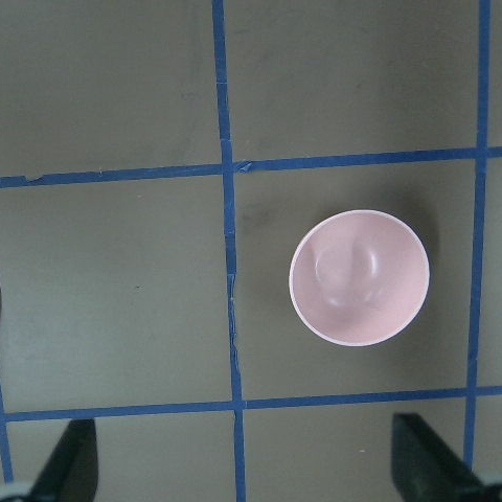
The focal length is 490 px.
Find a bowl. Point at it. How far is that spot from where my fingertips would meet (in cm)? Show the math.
Where the fingertips would meet: pixel (241, 427), depth: about 16.0 cm
Bowl: pixel (360, 272), depth: about 46.0 cm
Ahead = object depth - fingertip depth = 46.0 - 16.0 = 30.0 cm
Right of the fingertips: about 13.5 cm
Down from the fingertips: about -3.9 cm
Distance = sqrt(ahead^2 + right^2 + down^2) = sqrt(30.0^2 + 13.5^2 + (-3.9)^2) = 33.1 cm
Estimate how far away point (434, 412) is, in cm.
49.0
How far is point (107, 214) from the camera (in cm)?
45.6
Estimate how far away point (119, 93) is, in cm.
43.7
